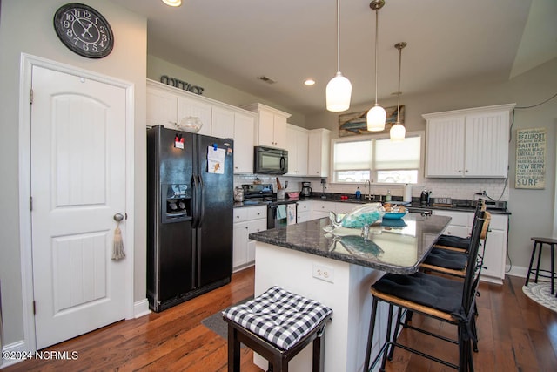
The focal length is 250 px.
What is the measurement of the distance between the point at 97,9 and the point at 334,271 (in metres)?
2.67

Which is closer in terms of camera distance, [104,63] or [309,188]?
[104,63]

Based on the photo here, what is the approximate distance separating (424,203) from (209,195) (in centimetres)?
340

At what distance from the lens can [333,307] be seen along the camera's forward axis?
1357 mm

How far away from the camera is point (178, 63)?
10.6 ft

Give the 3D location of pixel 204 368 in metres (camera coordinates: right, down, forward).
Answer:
(-0.51, 1.24, 1.73)

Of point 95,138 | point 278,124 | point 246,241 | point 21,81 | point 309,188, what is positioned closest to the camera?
point 21,81

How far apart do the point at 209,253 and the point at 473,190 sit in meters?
3.92

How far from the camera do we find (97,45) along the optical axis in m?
2.05

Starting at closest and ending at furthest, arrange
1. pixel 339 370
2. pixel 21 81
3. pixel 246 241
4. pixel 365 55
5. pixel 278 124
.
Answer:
pixel 339 370 → pixel 21 81 → pixel 365 55 → pixel 246 241 → pixel 278 124

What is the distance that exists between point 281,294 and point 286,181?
3870 millimetres

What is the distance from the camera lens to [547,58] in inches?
128

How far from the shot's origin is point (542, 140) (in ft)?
11.1

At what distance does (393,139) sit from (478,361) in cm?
201

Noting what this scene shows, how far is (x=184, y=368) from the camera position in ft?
5.64

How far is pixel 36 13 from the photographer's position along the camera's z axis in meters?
1.80

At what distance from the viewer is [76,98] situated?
1975 mm

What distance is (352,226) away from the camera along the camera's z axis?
70.3 inches

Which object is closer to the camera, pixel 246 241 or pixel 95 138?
pixel 95 138

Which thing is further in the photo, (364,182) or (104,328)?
(364,182)

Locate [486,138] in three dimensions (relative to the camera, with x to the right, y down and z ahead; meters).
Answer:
(2.88, -0.65, 3.54)

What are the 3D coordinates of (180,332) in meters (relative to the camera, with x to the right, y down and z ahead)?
(-0.82, 1.22, 2.12)

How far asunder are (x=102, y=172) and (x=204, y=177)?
0.93 meters
